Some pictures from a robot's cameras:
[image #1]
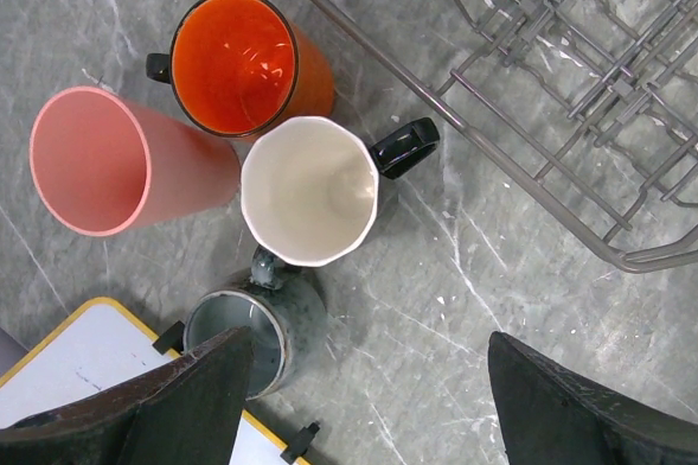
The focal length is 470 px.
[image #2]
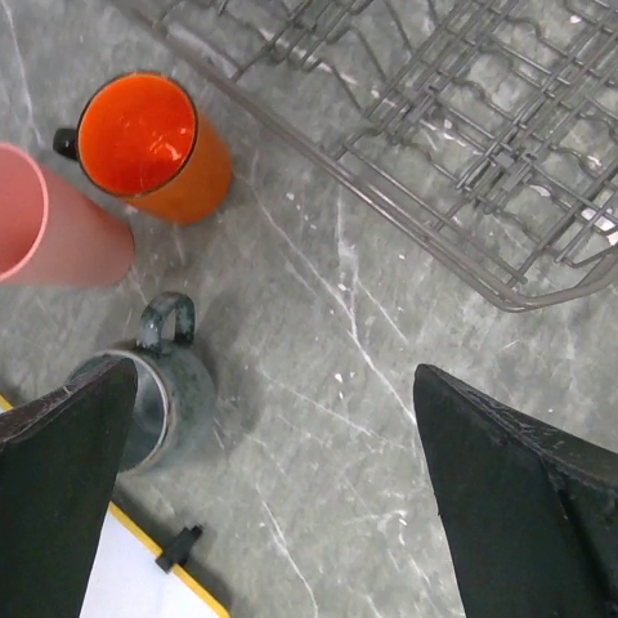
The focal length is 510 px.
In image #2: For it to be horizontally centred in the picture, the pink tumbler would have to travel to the right.
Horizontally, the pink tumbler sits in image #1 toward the left.
